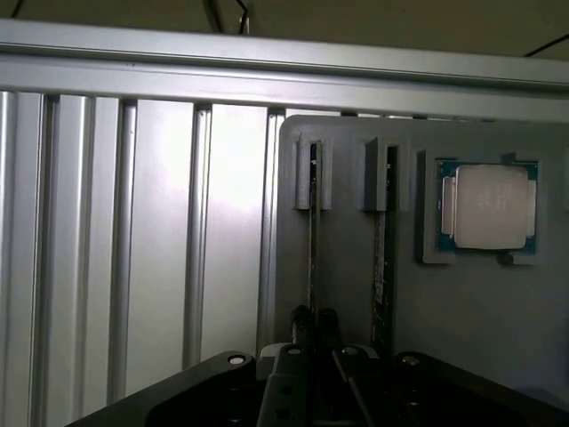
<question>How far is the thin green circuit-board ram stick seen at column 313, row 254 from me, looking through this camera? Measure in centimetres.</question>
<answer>17.4</answer>
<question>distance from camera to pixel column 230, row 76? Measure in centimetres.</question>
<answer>18.6</answer>
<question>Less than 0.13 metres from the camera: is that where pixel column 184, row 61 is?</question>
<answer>No</answer>
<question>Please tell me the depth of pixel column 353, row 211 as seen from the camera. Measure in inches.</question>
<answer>7.1</answer>
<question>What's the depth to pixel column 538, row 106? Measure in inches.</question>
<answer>7.6</answer>
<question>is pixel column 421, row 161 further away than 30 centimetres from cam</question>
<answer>No</answer>
